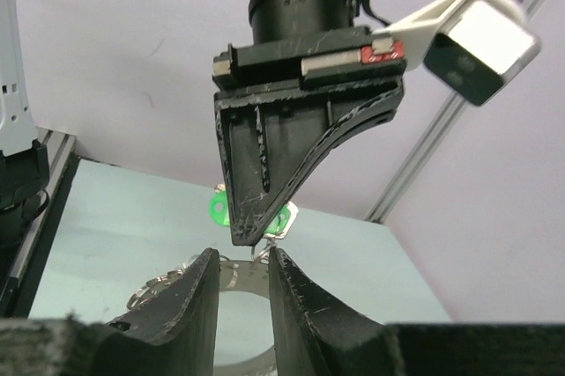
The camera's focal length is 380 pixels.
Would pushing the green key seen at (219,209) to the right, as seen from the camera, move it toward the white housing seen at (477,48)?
yes
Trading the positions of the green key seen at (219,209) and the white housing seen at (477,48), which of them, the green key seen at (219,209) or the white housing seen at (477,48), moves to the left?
the white housing
